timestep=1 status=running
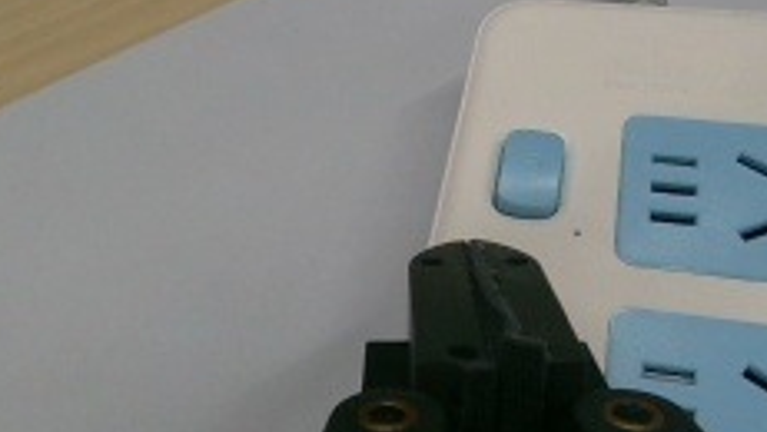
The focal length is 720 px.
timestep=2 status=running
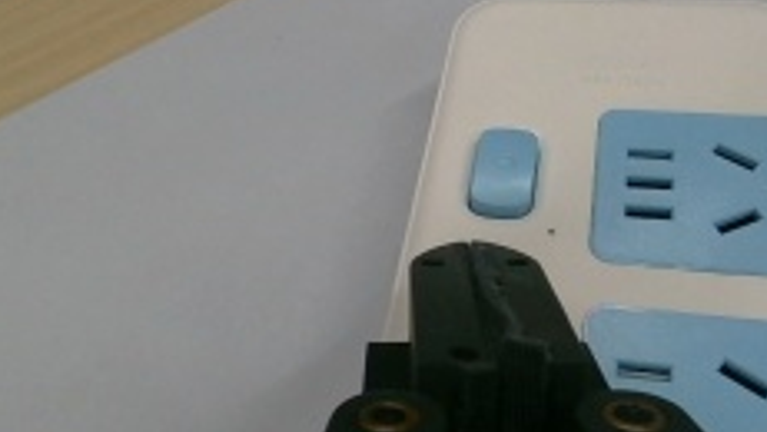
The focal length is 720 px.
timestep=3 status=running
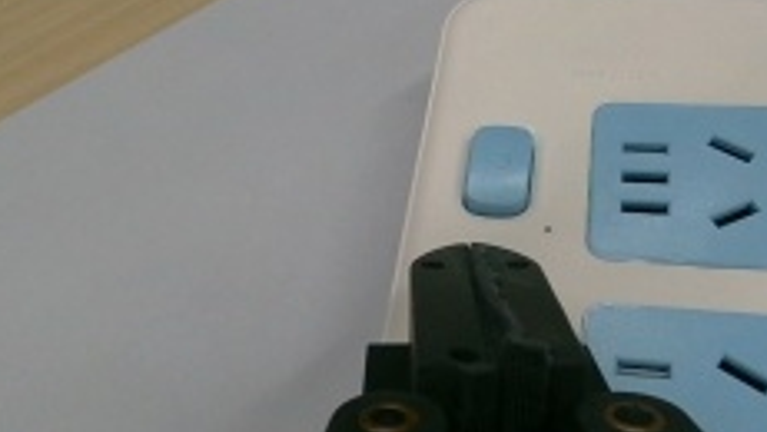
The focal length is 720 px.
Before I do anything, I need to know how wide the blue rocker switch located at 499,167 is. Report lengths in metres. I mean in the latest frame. Close to 0.012 meters.
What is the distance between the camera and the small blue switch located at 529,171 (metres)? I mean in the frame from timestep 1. I'd estimate 0.130 meters.
